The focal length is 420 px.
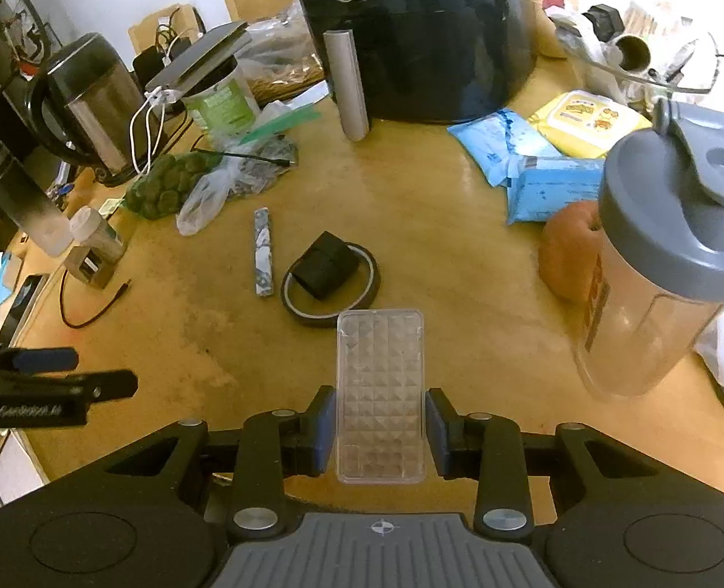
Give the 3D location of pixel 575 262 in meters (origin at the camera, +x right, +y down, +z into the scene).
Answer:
(0.148, -0.022, 0.268)

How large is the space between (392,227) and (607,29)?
35.9 cm

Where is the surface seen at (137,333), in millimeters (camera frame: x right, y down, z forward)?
(-248, 42, 421)

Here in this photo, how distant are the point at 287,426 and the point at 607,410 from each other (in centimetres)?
24.7

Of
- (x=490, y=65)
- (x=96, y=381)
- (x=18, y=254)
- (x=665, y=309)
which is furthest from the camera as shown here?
(x=18, y=254)

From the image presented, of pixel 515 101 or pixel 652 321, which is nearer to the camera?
pixel 652 321

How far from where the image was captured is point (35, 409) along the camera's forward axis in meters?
0.154

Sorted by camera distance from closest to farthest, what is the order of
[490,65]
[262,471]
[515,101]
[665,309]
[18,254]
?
1. [262,471]
2. [665,309]
3. [490,65]
4. [515,101]
5. [18,254]

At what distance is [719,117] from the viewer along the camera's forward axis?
4.71 inches

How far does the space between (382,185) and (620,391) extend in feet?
1.006

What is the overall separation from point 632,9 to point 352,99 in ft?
1.212

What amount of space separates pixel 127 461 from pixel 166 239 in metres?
0.488

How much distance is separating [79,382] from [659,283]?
0.921 ft

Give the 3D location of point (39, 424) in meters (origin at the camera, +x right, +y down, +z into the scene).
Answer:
(-0.157, 0.062, 0.154)

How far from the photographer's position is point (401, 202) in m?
0.416

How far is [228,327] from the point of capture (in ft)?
1.272

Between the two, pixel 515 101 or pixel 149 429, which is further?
pixel 515 101

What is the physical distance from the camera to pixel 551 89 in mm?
468

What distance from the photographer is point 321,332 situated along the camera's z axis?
355 millimetres

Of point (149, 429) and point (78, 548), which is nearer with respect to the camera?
point (78, 548)

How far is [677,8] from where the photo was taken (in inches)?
12.54

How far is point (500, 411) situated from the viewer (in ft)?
0.911

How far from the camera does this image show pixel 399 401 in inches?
5.49
